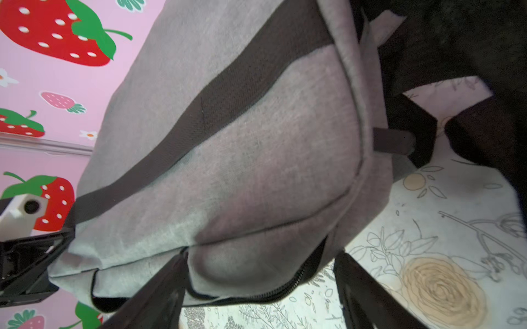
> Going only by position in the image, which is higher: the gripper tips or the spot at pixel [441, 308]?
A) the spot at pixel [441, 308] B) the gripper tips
B
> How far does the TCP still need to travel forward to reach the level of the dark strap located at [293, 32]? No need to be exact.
0.03 meters
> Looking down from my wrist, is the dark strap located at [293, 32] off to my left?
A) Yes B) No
B
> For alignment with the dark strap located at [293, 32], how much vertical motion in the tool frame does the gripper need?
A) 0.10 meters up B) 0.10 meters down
A
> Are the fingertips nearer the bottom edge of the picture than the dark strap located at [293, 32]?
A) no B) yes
B
